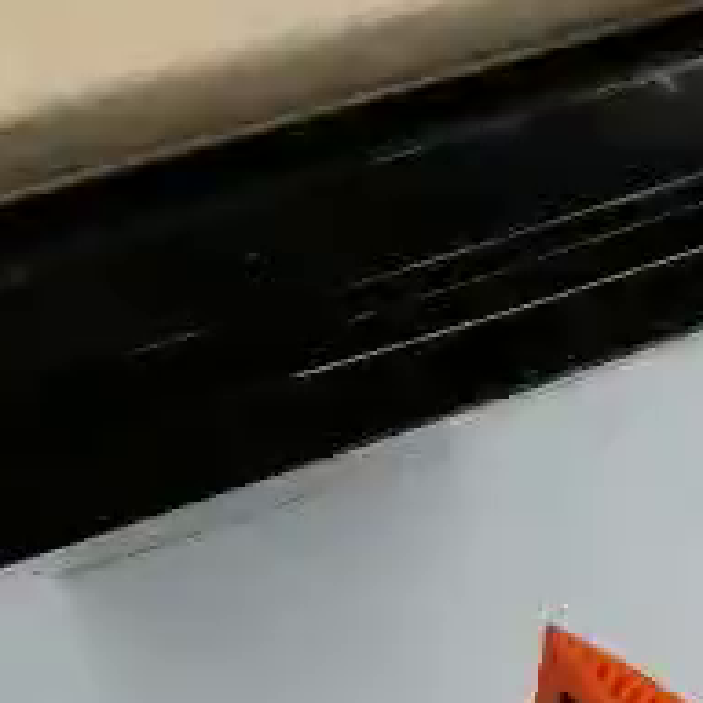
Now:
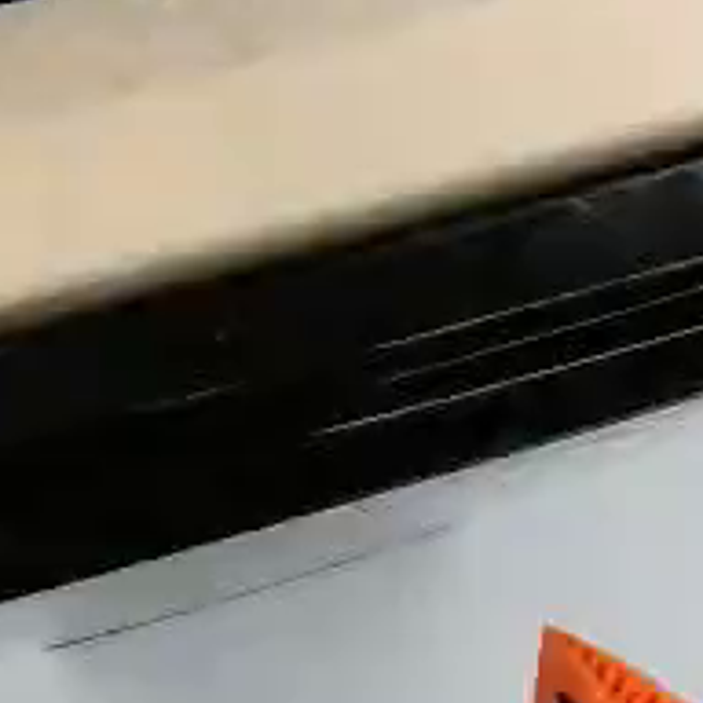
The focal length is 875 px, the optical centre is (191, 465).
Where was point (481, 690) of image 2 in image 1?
[479, 605]
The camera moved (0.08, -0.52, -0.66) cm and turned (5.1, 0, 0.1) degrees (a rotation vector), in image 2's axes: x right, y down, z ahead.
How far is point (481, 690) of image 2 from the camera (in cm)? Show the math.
Same point in image 1: (479, 605)
Lens distortion: small
Without the rotation = (479, 605) rotated by (-5.1, 0, -0.1) degrees = (485, 686)
Shift in x = 485 − 481 = 4 px, too small to triangulate
Depth ≈ 90.7 cm
